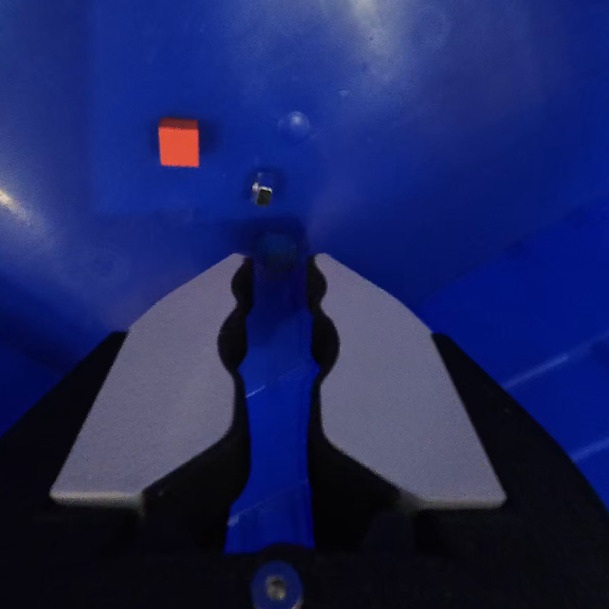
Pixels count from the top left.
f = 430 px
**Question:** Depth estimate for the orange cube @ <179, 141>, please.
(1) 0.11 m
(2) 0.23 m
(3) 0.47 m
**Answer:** (1)

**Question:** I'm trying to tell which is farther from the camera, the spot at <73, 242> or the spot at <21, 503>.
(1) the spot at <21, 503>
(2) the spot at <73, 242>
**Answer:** (2)

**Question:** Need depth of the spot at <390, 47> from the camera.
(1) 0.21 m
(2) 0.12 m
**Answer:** (2)

